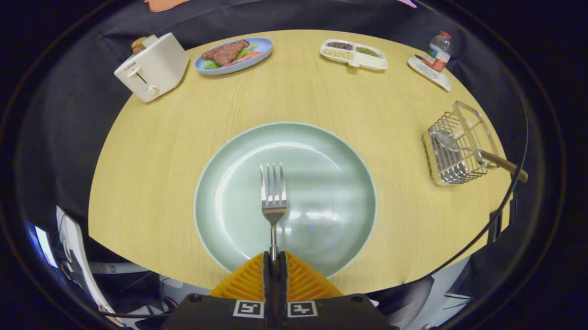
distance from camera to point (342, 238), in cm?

16.7 cm.

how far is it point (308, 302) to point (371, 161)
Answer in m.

0.200 m.

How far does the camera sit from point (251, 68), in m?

0.319 m.

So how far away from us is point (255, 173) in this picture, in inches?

8.0 in.

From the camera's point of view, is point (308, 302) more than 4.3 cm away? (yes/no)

Yes.

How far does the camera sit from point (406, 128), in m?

0.240 m.

